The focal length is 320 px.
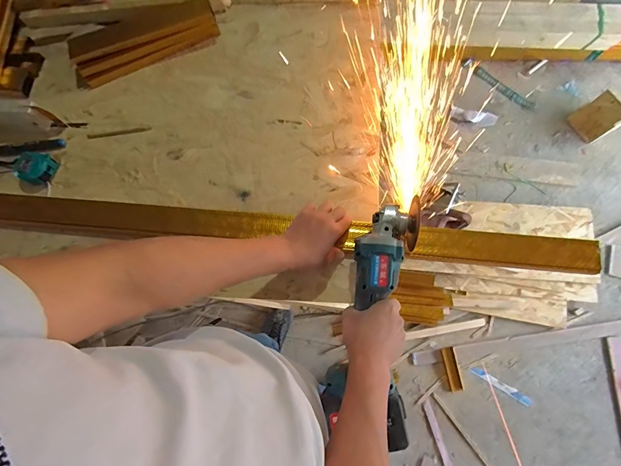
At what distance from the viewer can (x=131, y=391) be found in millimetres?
224

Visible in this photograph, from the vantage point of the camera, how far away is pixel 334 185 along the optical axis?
59.6cm

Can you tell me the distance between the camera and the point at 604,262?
132.4 cm

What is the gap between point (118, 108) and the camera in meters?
0.690

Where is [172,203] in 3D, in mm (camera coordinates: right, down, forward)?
(-259, -56, 606)

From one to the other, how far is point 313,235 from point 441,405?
111.1cm

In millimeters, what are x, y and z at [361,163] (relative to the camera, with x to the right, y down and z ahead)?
(95, -128, 598)

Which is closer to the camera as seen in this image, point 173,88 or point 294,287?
point 294,287

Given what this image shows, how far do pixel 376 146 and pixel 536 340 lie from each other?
114.6 centimetres

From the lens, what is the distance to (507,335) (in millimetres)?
1261

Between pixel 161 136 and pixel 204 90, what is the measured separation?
13.0 centimetres

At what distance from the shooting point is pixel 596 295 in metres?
1.264

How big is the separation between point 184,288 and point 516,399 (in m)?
1.378

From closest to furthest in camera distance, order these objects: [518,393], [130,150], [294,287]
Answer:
[294,287] < [130,150] < [518,393]

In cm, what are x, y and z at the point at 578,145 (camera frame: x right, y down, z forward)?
(120.6, -39.4, 144.9)

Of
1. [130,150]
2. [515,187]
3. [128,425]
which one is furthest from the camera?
[515,187]

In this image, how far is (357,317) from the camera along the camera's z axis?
454 millimetres

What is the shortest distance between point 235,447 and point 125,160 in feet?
1.934

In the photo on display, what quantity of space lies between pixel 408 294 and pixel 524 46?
4.024 feet

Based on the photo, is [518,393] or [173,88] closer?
[173,88]

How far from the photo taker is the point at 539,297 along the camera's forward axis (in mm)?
1282

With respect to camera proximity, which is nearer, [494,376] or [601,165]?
[494,376]

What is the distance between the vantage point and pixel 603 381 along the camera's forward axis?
1231 millimetres
